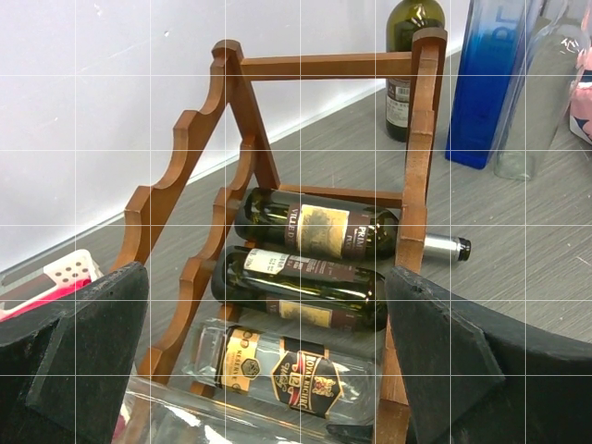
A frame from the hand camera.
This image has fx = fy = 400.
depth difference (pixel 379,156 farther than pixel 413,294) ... 0.531 meters
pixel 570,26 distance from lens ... 0.440 meters
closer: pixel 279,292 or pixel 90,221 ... pixel 279,292
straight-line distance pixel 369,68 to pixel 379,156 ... 0.263 meters
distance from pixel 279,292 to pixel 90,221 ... 0.411 meters
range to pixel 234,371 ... 0.395 meters
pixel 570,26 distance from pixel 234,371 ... 0.503 meters
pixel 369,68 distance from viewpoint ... 0.400 meters
